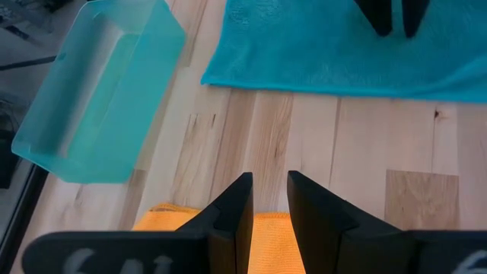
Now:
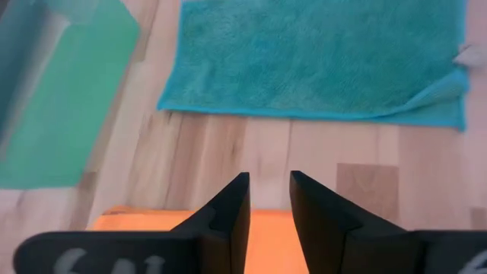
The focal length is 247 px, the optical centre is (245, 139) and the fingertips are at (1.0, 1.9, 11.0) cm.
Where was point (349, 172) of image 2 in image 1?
[400, 178]
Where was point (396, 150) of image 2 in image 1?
[455, 154]
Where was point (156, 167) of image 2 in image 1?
[200, 168]
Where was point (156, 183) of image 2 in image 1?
[200, 183]
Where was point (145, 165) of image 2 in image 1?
[190, 165]
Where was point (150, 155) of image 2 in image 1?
[194, 156]
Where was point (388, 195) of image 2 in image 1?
[446, 206]
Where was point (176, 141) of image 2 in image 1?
[219, 143]
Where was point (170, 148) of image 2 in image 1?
[214, 150]
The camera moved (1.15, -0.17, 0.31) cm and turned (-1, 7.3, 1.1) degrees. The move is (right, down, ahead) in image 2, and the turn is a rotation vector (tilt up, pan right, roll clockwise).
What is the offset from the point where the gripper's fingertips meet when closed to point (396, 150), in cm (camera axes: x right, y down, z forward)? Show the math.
Same point in image 1: (455, 154)
Lens distortion: small, but there's too little parallax to triangulate reliably
Depth by eye ≈ 20.6 cm
Right of the camera = (x − centre x) × depth / focal length = (396 − 245) × 20.6 / 247 = 12.6 cm
Down from the camera = (y − centre y) × depth / focal length = (150 − 139) × 20.6 / 247 = 0.9 cm
From the fingertips = (right, down, depth) − fingertips = (12.6, 0.9, 20.6) − (1.0, 1.9, 11.0) = (11.6, -1.0, 9.6) cm
Between the fingers? no
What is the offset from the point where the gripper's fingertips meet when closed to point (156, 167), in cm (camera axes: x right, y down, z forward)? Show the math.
Same point in image 1: (200, 168)
Lens distortion: small
Corrected for the turn = (200, 168) rotated by (1, -7.3, -1.1) degrees = (167, 166)
Parallax in x = 167 − 156 = 11 px
Pixels from centre = 167 − 245 = -78 px
Depth = (focal length × move right − pixels from centre × move ahead) / parallax = (247 × 1.15 − (-78) × 0.31) / 11 = (284.05 − (-24.18)) / 11 = 308.23 / 11 = 28.0 cm
Right of the camera = (x − centre x) × depth / focal length = (156 − 245) × 28.0 / 247 = -10.1 cm
Down from the camera = (y − centre y) × depth / focal length = (167 − 139) × 28.0 / 247 = 3.2 cm
From the fingertips = (right, down, depth) − fingertips = (-10.1, 3.2, 28.0) − (1.0, 1.9, 11.0) = (-11.1, 1.3, 17.0) cm
Between the fingers? no
